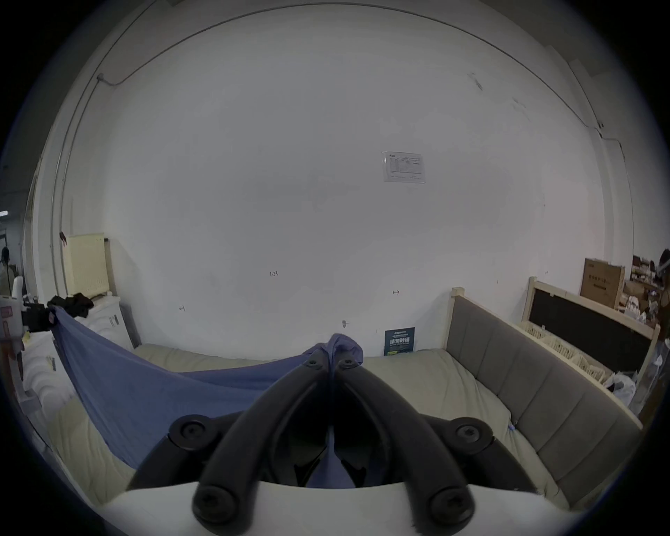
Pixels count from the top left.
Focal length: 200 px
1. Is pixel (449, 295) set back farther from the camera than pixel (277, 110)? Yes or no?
Yes
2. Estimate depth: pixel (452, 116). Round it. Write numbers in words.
Thirty-two inches
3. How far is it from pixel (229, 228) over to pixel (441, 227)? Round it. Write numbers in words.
Forty-three inches
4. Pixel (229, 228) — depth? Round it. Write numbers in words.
Thirty-six inches
